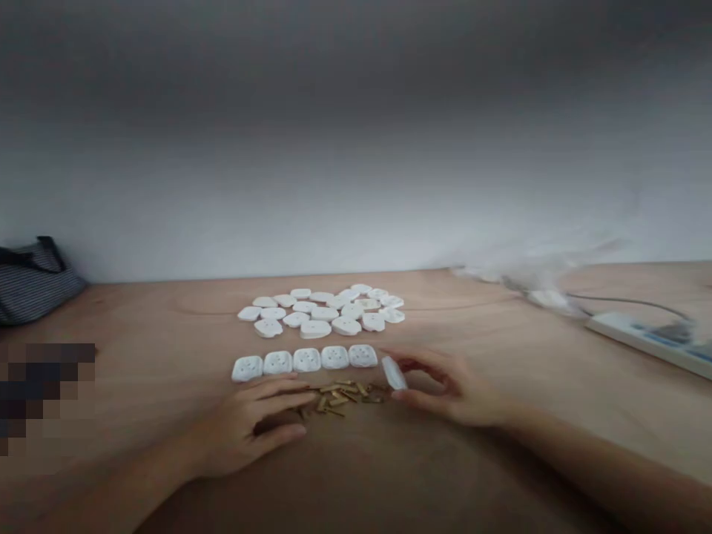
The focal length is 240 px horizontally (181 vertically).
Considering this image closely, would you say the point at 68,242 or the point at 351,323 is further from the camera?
the point at 68,242

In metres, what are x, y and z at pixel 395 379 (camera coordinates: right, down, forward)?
(0.042, 0.160, 0.261)

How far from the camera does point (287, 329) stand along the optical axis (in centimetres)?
40.0

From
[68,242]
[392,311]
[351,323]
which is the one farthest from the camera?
[68,242]

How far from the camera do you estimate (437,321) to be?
1.488 feet

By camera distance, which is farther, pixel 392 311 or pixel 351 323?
pixel 392 311

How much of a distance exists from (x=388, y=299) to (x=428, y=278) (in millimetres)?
170

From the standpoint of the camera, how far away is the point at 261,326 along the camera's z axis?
1.310 ft

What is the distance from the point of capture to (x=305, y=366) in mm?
327

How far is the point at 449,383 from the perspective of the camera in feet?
0.816

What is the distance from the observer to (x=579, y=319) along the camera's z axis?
0.475 m

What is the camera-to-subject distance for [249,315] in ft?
1.425

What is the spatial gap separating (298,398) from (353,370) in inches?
3.64

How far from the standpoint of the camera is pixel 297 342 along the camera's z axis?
37.2 centimetres

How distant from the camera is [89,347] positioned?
342 millimetres

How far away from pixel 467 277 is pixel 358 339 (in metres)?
0.400

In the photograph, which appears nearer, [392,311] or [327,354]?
[327,354]

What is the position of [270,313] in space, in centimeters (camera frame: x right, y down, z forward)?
(-16.3, 11.7, 44.3)

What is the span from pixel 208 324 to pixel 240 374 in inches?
6.14

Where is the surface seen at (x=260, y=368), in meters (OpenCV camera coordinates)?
(-0.132, 0.185, 0.317)

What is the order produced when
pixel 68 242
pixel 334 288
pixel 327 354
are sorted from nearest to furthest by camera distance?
1. pixel 327 354
2. pixel 334 288
3. pixel 68 242

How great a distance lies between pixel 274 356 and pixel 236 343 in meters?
0.074

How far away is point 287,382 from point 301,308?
0.686 ft
